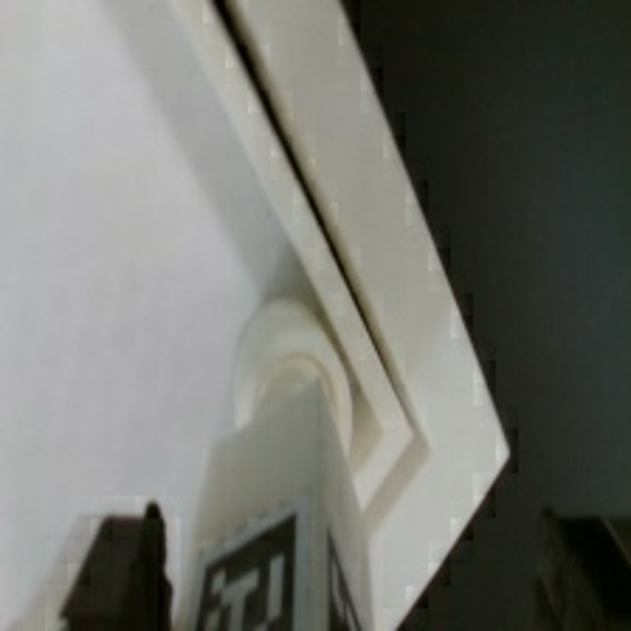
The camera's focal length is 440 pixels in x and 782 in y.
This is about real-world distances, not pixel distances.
est. distance pixel (130, 460) to pixel (260, 547)	7.4 centimeters
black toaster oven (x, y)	not in this picture
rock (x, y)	not in the image
